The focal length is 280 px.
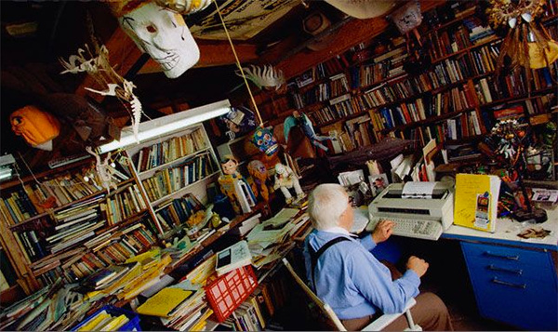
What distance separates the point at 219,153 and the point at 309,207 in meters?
2.69

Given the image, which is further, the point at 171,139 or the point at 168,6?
the point at 171,139

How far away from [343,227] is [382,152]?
54.2 inches

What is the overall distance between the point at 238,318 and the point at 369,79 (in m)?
3.47

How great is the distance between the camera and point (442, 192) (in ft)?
7.39

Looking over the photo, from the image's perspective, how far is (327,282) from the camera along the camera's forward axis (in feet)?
5.62

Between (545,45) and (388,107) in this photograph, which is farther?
(388,107)

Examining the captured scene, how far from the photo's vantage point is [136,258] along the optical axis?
2932mm

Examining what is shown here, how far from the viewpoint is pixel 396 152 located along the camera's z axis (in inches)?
114

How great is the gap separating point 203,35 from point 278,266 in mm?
2254

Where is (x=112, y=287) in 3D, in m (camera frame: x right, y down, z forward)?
(-1.41, 1.03, 2.42)

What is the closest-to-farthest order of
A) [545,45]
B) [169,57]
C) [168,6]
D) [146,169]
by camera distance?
[168,6] → [169,57] → [545,45] → [146,169]

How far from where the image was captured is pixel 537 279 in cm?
180

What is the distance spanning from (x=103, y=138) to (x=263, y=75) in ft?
6.35

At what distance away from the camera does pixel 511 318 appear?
2021 millimetres

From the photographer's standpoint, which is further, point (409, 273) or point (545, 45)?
point (545, 45)

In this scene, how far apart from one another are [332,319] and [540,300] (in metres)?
1.41

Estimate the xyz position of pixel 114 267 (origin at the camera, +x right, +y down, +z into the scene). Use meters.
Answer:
(-1.58, 0.98, 2.75)

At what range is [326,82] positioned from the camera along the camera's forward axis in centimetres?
446

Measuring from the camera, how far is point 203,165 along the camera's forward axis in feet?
13.6

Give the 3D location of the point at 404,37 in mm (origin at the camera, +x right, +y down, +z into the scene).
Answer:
(1618, -1660, 3686)

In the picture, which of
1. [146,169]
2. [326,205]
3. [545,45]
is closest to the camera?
[326,205]

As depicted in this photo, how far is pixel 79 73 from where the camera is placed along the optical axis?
198cm
